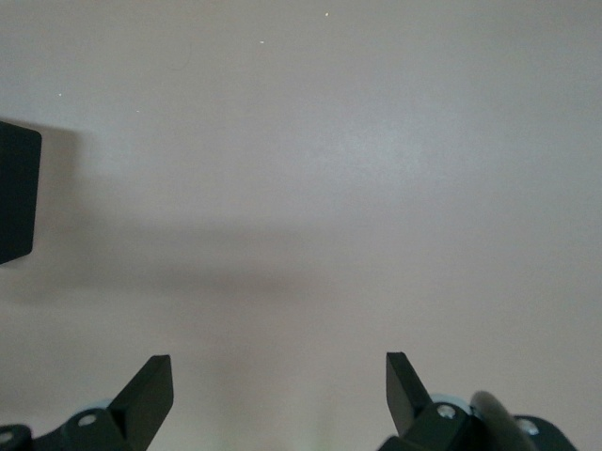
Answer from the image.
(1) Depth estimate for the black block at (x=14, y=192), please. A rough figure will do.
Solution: approximately 23 inches
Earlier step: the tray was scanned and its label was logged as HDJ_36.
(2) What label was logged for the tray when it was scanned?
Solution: HDJ_36
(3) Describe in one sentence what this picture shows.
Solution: Two black gripper fingers reach in from the bottom over a plain, pale greyish-beige surface, with a dark angular object casting a shadow at the left edge.
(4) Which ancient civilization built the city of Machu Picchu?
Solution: The Inca
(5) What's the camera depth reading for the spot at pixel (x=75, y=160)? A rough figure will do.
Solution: approximately 25 inches
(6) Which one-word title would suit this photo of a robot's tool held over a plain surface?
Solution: Gripper
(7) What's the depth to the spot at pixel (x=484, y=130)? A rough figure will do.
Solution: approximately 24 inches
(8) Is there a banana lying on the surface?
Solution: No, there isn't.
